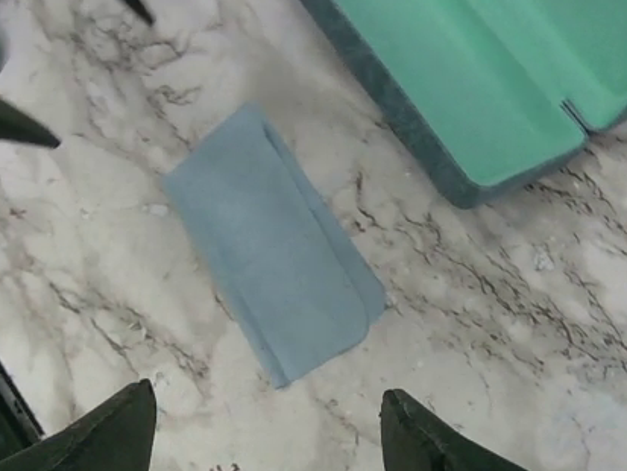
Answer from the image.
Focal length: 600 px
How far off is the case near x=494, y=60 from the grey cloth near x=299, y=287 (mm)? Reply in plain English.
The vector from the grey cloth near x=299, y=287 to the case near x=494, y=60 has a length of 135 mm.

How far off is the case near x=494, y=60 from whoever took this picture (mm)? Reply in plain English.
In camera coordinates, the case near x=494, y=60 has a depth of 260 mm.

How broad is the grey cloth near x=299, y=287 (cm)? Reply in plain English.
Measured across, the grey cloth near x=299, y=287 comes to 7.1 cm.

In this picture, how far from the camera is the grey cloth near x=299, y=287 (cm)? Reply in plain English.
The range from the camera to the grey cloth near x=299, y=287 is 29.9 cm.

